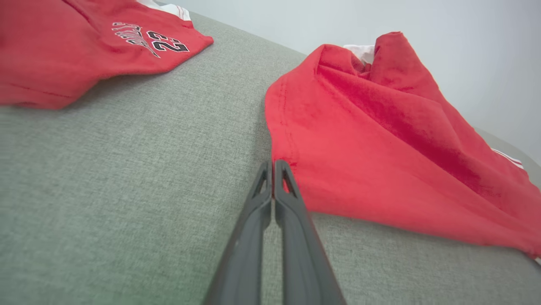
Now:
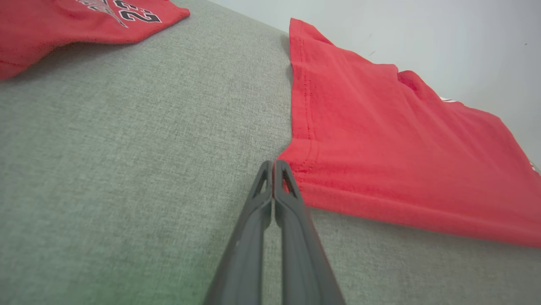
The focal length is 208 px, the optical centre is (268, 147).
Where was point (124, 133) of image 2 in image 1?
[160, 157]
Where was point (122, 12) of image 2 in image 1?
[155, 43]
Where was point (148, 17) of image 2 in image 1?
[177, 46]
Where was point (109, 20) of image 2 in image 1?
[144, 52]
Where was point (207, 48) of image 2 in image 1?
[230, 74]
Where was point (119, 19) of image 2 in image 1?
[153, 50]
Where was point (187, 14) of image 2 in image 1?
[210, 42]
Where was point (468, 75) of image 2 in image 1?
[485, 90]
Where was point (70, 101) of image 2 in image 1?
[113, 127]
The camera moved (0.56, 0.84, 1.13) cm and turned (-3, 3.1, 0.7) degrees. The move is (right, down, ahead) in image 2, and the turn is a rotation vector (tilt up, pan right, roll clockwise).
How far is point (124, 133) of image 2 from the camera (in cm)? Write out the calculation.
Match in image 1: (160, 157)
Lens distortion: small
Without the rotation = (160, 157) rotated by (3, -3.1, -0.7) degrees = (146, 148)
Parallax in x = 146 - 124 = 22 px
Pixels from centre = 146 - 268 = -122 px
Depth = (focal length * move right - pixels from centre * move ahead) / parallax = (208 * 0.56 - (-122) * 1.13) / 22 = (116.48 - (-137.86)) / 22 = 254.34 / 22 = 11.6 cm
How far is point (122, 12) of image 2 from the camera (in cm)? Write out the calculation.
Match in image 1: (155, 43)
Lens distortion: too large to triangulate
Depth by eye ~ 16.9 cm
